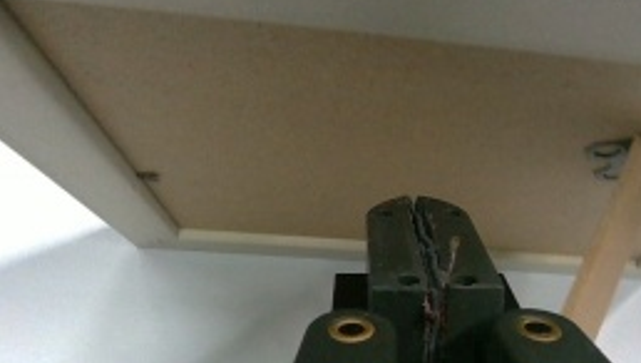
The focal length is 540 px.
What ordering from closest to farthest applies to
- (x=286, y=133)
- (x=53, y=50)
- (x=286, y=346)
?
1. (x=53, y=50)
2. (x=286, y=133)
3. (x=286, y=346)

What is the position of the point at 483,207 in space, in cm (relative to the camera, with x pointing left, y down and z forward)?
(-5.8, 0.9, 18.7)

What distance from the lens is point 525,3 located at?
0.080 m

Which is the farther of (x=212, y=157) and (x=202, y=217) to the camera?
(x=202, y=217)

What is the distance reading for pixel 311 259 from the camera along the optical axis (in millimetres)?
253

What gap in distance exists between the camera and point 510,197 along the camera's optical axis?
0.177 m

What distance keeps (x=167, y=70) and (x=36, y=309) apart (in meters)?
0.154

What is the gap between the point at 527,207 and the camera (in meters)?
0.184

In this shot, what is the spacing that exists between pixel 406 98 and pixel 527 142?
0.129 ft

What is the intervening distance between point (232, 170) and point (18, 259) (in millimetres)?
130

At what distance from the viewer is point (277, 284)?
0.796 feet

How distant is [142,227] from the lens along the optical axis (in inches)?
8.69

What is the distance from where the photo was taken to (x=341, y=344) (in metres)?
0.067

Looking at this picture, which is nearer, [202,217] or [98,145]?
[98,145]

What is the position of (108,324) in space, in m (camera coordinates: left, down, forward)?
(0.087, 0.059, 0.225)

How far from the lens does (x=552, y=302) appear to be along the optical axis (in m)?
0.240

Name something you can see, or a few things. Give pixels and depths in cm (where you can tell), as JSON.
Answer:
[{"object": "leg", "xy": [614, 237]}, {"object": "brown backing board", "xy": [334, 115], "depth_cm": 13.6}]

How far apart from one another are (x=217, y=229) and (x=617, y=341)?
0.188m
